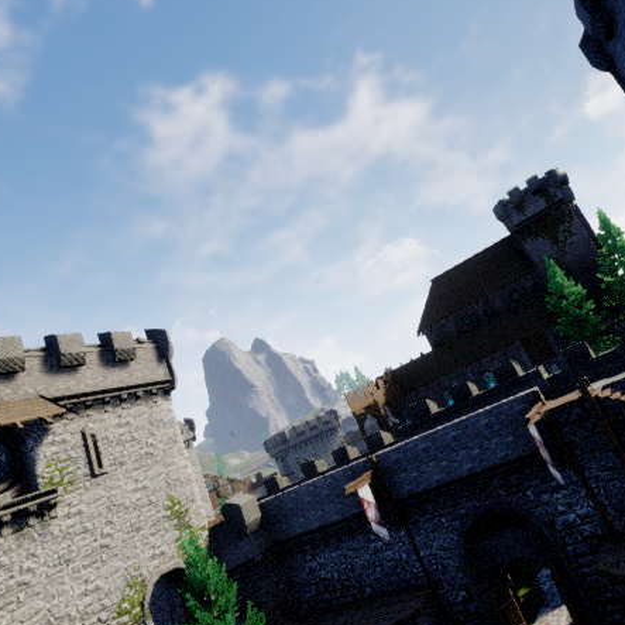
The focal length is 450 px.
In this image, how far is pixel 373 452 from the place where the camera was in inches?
1197

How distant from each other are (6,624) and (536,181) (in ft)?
166

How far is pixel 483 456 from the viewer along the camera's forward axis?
73.1 feet

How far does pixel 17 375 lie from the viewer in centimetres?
2467

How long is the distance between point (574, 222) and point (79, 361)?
4494 centimetres

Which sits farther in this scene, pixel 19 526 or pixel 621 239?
pixel 621 239

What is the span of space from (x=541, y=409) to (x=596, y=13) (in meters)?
16.1

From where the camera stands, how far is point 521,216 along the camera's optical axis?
151 feet

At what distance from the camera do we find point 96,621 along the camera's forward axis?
895 inches

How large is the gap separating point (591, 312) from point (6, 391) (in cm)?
4195

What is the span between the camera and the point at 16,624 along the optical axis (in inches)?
822

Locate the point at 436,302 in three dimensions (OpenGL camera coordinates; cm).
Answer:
(1544, 135, -5339)

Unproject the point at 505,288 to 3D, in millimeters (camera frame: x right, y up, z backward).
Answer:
(21700, 2759, -47700)

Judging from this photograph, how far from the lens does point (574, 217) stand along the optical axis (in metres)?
43.4

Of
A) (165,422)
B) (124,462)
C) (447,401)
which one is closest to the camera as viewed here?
(124,462)

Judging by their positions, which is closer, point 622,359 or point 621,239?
point 622,359

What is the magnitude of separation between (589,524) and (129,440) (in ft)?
79.8

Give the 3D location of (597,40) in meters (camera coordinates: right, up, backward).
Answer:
(12.08, 11.51, -17.01)

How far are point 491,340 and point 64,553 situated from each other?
3898 cm

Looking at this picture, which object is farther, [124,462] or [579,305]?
[579,305]

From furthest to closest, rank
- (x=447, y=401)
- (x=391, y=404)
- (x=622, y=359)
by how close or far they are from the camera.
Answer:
(x=391, y=404) > (x=447, y=401) > (x=622, y=359)

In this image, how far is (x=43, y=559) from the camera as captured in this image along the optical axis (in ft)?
73.8

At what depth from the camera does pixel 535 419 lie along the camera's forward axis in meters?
18.2
